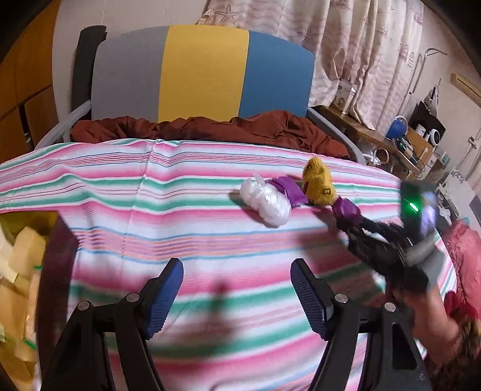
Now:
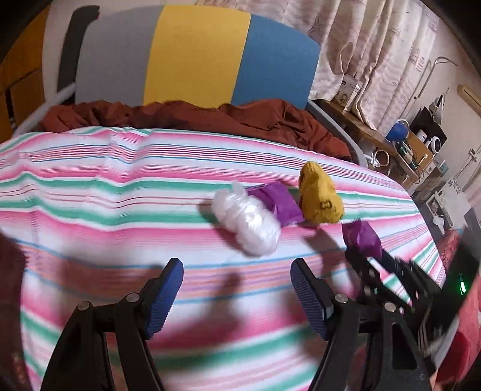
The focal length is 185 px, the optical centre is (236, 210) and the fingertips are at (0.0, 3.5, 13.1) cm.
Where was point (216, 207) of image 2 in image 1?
[243, 192]
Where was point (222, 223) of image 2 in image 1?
[248, 203]
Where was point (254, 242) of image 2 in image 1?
[272, 214]
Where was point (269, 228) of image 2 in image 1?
[282, 203]
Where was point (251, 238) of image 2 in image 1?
[270, 211]
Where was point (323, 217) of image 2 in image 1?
[323, 201]
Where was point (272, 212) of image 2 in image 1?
[284, 194]
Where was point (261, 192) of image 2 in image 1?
[274, 182]
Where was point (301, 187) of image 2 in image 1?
[306, 178]
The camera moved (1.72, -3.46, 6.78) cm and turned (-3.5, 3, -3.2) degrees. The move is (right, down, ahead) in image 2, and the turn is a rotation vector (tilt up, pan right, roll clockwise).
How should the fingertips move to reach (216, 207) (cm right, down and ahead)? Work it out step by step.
Match in image 1: (243, 192)
Lens distortion: small
With the camera's turn undone = (243, 192) rotated by (3.5, -3, 3.2) degrees = (235, 181)
Parallax in y = 181 - 207 = -26 px
Pixels from centre = 181 - 210 = -29 px
Depth = (focal length * move down - pixels from centre * move ahead) / parallax = (185 * (-3.46) - (-29) * 6.78) / (-26) = (-640.1 - (-196.62)) / (-26) = -443.48 / (-26) = 17.1 cm
Right of the camera = (x - centre x) * depth / focal length = (216 - 236) * 17.1 / 185 = -1.8 cm
Down from the camera = (y - centre y) * depth / focal length = (207 - 210) * 17.1 / 185 = -0.3 cm
Offset = (right, down, depth) - fingertips = (-1.8, -0.3, 17.1) - (0.0, 3.5, 13.1) = (-1.8, -3.8, 4.0) cm
Between the fingers? no
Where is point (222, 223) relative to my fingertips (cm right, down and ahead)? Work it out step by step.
Match in image 1: (248, 203)
Lens distortion: small
With the camera's turn undone = (248, 203) rotated by (3.5, -3, 3.2) degrees = (239, 192)
Parallax in y = 192 - 223 = -31 px
Pixels from centre = 192 - 210 = -18 px
Depth = (focal length * move down - pixels from centre * move ahead) / parallax = (185 * (-3.46) - (-18) * 6.78) / (-31) = (-640.1 - (-122.04)) / (-31) = -518.06 / (-31) = 16.7 cm
Right of the camera = (x - centre x) * depth / focal length = (222 - 236) * 16.7 / 185 = -1.3 cm
Down from the camera = (y - centre y) * depth / focal length = (223 - 210) * 16.7 / 185 = 1.2 cm
Offset = (right, down, depth) - fingertips = (-1.3, 1.2, 16.7) - (0.0, 3.5, 13.1) = (-1.3, -2.3, 3.6) cm
Between the fingers? no
